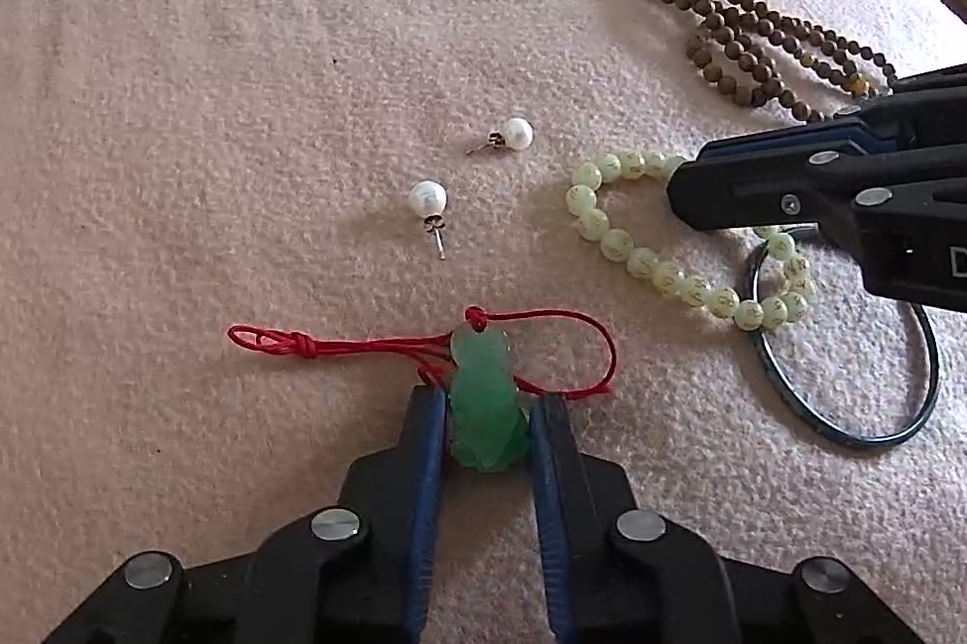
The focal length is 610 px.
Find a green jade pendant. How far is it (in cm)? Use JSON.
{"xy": [488, 440], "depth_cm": 11.3}
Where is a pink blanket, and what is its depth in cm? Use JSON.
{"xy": [169, 113], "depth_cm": 15.2}
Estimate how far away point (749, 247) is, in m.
0.156
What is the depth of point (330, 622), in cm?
6.5
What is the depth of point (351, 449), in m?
0.113
